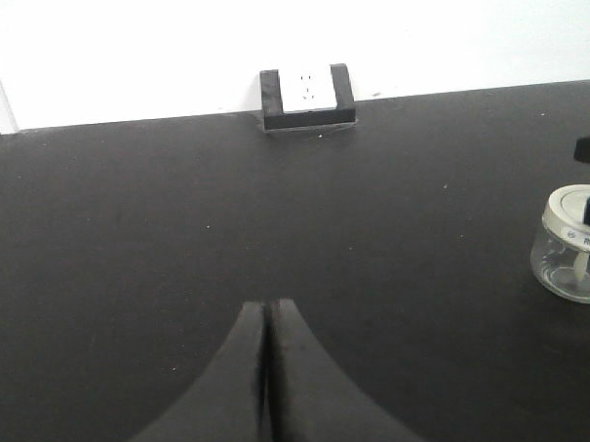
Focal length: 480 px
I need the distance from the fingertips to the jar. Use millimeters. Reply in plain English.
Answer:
Close to 373 millimetres.
